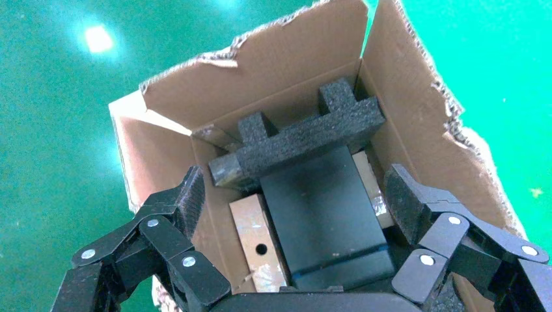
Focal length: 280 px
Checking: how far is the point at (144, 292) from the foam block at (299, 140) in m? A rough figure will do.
0.39
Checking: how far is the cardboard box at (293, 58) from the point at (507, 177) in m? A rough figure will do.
0.37
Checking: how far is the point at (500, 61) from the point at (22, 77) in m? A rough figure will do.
0.83
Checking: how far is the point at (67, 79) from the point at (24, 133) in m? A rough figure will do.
0.13
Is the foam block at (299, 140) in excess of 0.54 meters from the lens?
no
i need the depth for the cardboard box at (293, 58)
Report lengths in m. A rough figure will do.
0.27
